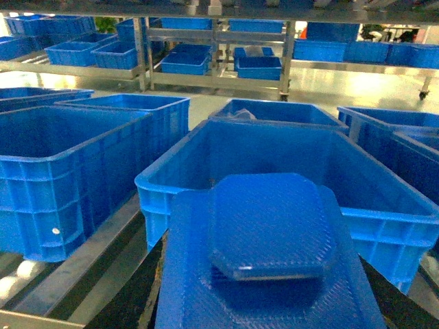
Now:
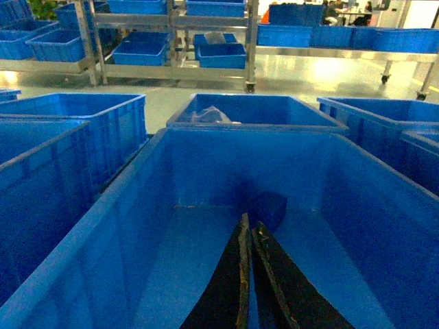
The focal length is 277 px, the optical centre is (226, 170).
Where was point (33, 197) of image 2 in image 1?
[120, 156]
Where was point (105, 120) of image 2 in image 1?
[161, 114]
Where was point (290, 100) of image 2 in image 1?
[311, 107]
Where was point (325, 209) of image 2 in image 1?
hidden
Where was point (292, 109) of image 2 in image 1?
[311, 114]
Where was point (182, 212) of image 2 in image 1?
[214, 183]
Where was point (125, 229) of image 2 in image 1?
[182, 171]
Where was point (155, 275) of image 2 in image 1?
hidden
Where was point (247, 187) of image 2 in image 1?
[265, 168]
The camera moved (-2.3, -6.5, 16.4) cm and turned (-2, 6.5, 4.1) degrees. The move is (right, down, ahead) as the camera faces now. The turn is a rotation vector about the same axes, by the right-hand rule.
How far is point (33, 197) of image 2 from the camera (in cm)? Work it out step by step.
Same point in image 1: (120, 156)
Lens distortion: small
With the camera's turn undone = (120, 156) rotated by (2, -6.5, -4.1) degrees = (81, 154)
Parallax in x = 81 - 33 = 48 px
Pixels from centre = 81 - 226 = -145 px
Depth = (focal length × move right - pixels from centre × move ahead) / parallax = (277 × (-2.3) - (-145) × 16.4) / 48 = (-637.1 - (-2378)) / 48 = 1740.9 / 48 = 36.3 cm
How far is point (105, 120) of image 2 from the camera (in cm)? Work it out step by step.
Same point in image 1: (161, 114)
Lens distortion: small
With the camera's turn undone = (161, 114) rotated by (2, -6.5, -4.1) degrees = (122, 108)
Parallax in x = 122 - 105 = 17 px
Pixels from centre = 122 - 226 = -104 px
Depth = (focal length × move right - pixels from centre × move ahead) / parallax = (277 × (-2.3) - (-104) × 16.4) / 17 = (-637.1 - (-1705.6)) / 17 = 1068.5 / 17 = 62.9 cm
